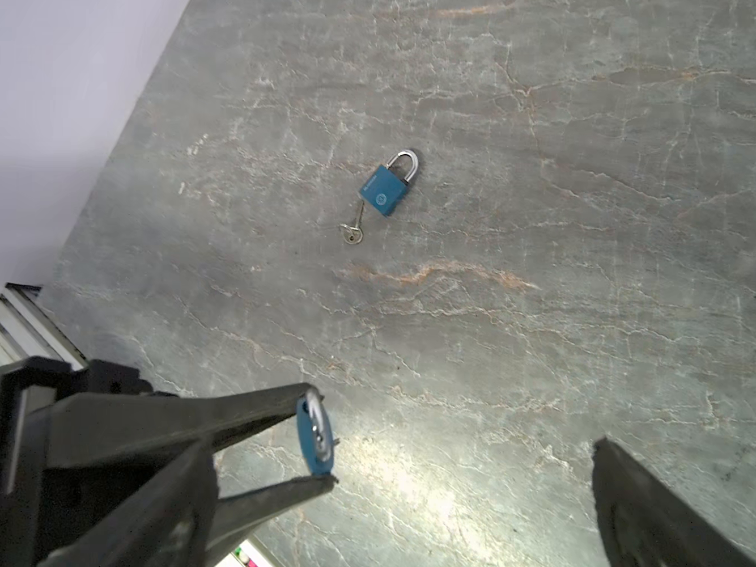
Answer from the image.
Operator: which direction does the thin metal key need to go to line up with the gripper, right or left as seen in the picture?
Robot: right
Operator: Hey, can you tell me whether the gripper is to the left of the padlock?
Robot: No
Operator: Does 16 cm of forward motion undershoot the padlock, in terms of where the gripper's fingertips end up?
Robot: Yes
